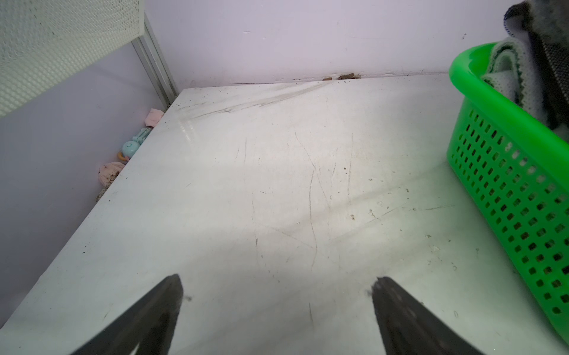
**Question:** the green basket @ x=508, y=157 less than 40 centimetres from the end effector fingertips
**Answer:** yep

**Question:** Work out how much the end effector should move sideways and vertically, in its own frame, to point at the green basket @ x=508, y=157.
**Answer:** right by 17.2 centimetres and up by 3.2 centimetres

